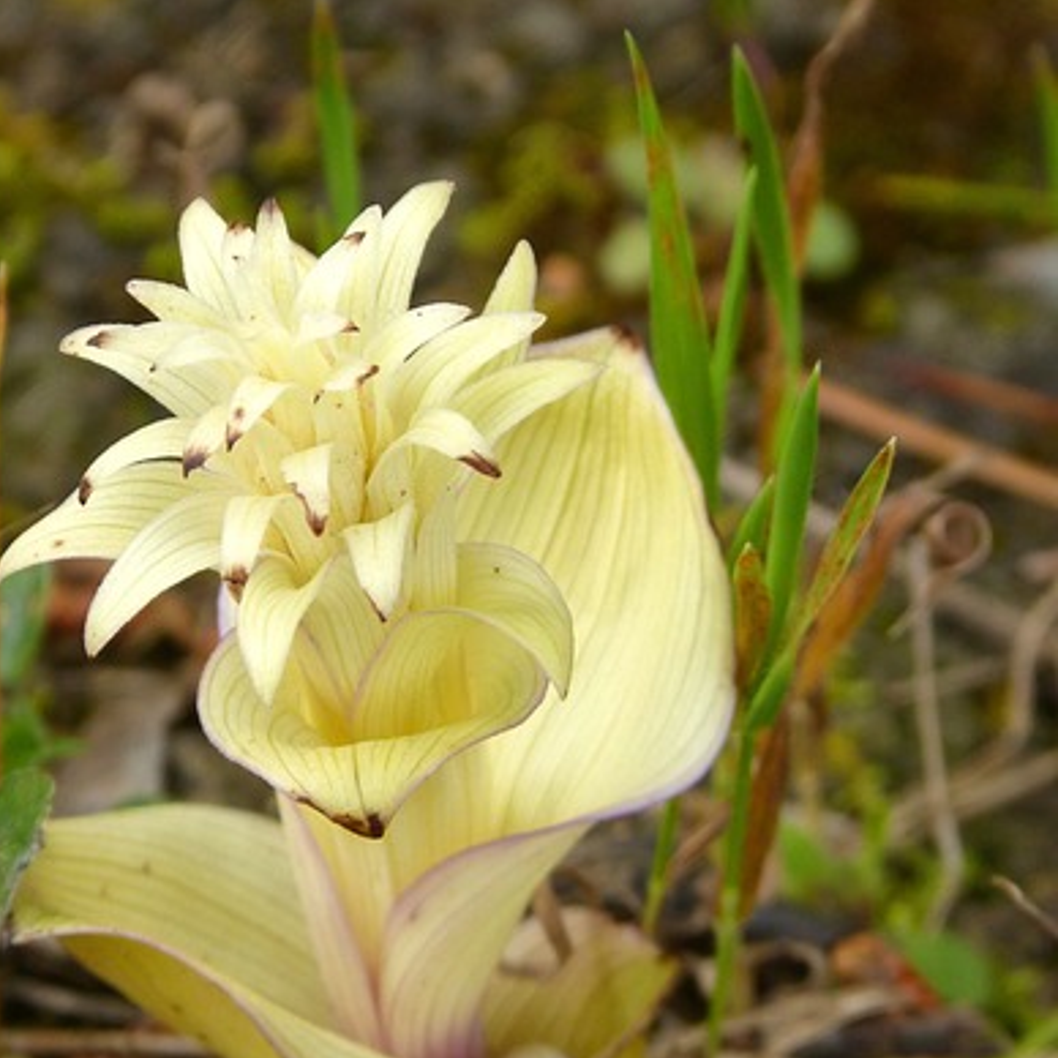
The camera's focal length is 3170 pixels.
What's the green grass blade located at (677, 295)'s width, in mm? Reply in plain English. Answer: Around 4 millimetres across.
What is the direct line distance between the green grass blade located at (677, 295) and the pale yellow flower located at (402, 702), in mm? Reply in plain English. Answer: Looks like 44 millimetres.
